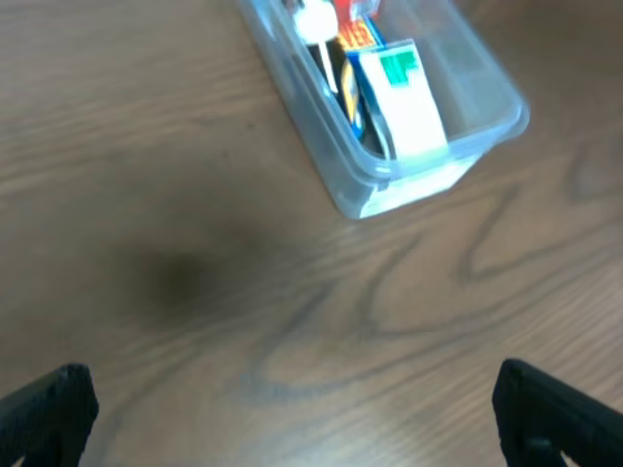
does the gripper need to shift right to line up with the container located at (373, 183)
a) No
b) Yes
b

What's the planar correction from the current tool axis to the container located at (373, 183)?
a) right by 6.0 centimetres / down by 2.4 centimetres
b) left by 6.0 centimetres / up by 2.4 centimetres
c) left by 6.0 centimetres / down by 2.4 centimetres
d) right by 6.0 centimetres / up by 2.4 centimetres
a

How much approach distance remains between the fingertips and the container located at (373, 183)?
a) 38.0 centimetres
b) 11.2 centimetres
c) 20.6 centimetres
c

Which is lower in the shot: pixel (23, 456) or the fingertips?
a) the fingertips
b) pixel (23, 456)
b

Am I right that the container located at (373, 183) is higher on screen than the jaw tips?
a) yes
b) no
a

